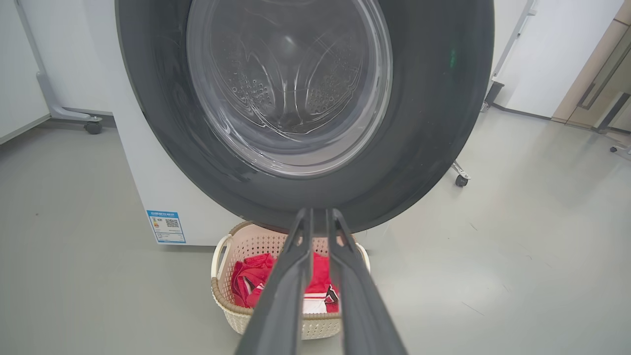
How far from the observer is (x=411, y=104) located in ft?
0.975

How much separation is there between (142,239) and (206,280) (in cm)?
19.5

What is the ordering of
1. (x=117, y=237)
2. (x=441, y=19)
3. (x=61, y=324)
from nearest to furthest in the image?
(x=441, y=19) < (x=61, y=324) < (x=117, y=237)

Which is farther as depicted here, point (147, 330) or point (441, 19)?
point (147, 330)

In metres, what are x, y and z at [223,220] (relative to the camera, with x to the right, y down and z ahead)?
(-0.212, 0.067, 0.534)

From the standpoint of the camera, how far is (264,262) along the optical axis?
0.480m

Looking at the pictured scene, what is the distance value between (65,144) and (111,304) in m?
0.713

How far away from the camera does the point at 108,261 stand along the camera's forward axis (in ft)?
1.609

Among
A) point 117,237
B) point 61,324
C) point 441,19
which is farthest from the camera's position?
point 117,237

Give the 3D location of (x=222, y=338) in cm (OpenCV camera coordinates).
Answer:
(-18.0, 27.9, 44.2)

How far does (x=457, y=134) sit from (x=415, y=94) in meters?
0.069

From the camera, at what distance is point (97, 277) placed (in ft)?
1.504

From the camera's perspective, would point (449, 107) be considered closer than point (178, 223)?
Yes

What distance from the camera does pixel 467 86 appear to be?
0.255 m

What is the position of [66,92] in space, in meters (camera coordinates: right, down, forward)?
(-0.955, -0.370, 0.848)

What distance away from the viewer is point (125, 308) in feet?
1.413

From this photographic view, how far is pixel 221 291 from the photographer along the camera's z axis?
408 millimetres

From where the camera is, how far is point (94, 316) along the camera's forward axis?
1.326 feet

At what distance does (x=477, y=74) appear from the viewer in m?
0.245

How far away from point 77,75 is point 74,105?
5.09 inches

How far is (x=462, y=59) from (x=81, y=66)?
118.0 centimetres

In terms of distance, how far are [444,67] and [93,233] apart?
749 mm
